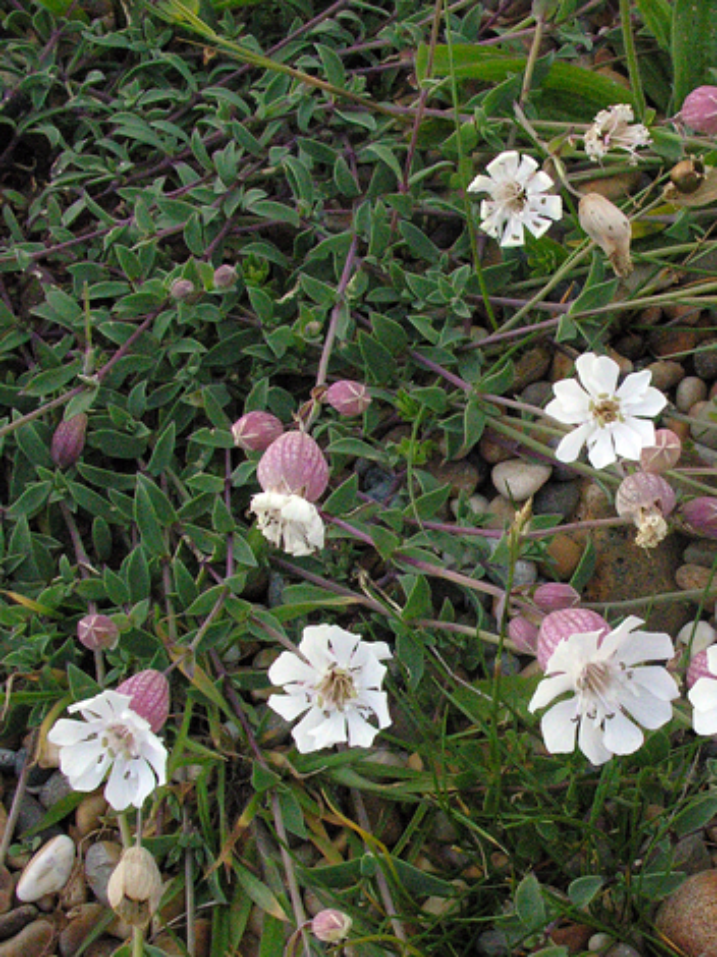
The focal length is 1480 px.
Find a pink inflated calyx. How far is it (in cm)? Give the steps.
Location: (294, 467)
Opposite edges: (261, 457), (326, 479)
Size in the image = √((326 - 261)² + (479 - 457)²) = 69 px
Actual size ≈ 1.2 cm
Distance from the camera = focal length × actual size / size in the image = 1480 × 1.2 / 69 = 25.7 cm
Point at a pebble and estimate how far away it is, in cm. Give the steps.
Location: (47, 870)
Opposite edges: (23, 903), (72, 839)
Size in the image = √((72 - 23)² + (903 - 839)²) = 81 px
Actual size ≈ 1.5 cm
Distance from the camera = focal length × actual size / size in the image = 1480 × 1.5 / 81 = 27.4 cm
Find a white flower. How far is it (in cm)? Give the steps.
Location: (605, 691)
Opposite edges: (546, 742), (669, 638)
Size in the image = √((669 - 546)² + (742 - 638)²) = 161 px
Actual size ≈ 2.7 cm
Distance from the camera = focal length × actual size / size in the image = 1480 × 2.7 / 161 = 24.8 cm
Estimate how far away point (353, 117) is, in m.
0.33
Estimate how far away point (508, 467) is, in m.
0.31
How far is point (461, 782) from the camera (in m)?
0.27
